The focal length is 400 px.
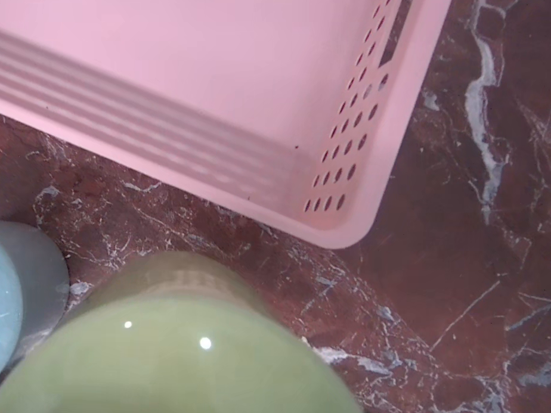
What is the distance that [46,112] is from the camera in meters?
0.242

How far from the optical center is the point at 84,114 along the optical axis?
24.8cm

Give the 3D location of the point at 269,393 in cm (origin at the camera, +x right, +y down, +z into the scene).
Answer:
(-0.2, 3.0, 7.1)

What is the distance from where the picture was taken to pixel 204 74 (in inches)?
10.52

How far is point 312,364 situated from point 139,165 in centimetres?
12.9

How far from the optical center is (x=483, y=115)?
309mm

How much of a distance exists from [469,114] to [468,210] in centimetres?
5.9

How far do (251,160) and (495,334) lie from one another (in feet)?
0.607

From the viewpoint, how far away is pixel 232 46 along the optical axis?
0.272m

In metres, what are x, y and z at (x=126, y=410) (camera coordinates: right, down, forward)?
(-0.025, 0.032, 0.064)

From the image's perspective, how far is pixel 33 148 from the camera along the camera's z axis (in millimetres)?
241

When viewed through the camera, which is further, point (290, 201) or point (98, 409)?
point (290, 201)

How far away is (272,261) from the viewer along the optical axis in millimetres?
273

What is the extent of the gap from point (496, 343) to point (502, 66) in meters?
0.168

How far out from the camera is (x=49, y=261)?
8.43 inches

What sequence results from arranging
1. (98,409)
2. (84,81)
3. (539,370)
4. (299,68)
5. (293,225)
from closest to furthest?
(98,409) < (293,225) < (84,81) < (299,68) < (539,370)

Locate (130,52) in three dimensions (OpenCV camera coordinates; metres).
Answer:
(-0.098, -0.098, 0.257)

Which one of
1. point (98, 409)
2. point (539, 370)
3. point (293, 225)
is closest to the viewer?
point (98, 409)

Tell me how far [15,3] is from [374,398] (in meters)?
0.343

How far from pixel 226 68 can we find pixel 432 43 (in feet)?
0.392

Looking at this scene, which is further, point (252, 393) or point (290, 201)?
point (290, 201)

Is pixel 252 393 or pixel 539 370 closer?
pixel 252 393

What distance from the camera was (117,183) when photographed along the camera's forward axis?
253mm
